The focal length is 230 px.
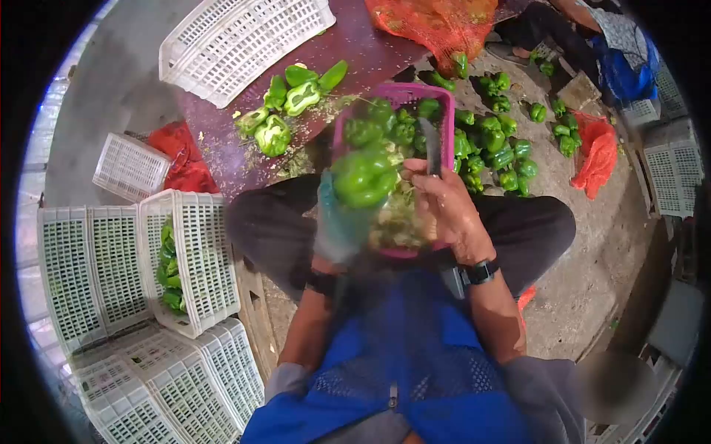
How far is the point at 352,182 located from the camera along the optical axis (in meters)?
0.327

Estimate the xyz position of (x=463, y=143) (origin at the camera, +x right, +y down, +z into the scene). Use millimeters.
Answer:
(349, -329, 695)

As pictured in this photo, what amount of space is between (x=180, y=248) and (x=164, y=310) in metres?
0.399

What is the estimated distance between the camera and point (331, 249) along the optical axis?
0.387 m

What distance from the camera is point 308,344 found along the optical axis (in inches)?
14.23

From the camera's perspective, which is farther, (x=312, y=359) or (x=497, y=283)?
(x=312, y=359)

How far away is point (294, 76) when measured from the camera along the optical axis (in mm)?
483

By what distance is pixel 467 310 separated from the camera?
34.5 centimetres

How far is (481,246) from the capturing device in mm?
318

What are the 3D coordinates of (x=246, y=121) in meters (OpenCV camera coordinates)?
(-0.318, -0.315, 0.505)

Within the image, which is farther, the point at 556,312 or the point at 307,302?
the point at 556,312

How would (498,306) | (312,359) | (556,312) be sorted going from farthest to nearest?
(556,312), (312,359), (498,306)

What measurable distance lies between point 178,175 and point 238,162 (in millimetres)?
675

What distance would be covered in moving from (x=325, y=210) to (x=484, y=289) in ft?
0.959

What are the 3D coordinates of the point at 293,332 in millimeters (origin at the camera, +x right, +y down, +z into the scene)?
(-124, 169, 369)

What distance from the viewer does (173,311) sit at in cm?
67.2

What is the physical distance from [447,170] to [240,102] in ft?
2.193

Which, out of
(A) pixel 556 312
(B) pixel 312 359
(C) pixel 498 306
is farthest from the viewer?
(A) pixel 556 312

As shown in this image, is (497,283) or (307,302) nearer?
(497,283)

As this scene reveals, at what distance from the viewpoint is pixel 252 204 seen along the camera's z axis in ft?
1.495

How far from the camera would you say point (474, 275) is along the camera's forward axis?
33.1 cm

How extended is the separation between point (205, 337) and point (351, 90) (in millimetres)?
957

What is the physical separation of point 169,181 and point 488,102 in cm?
160.6
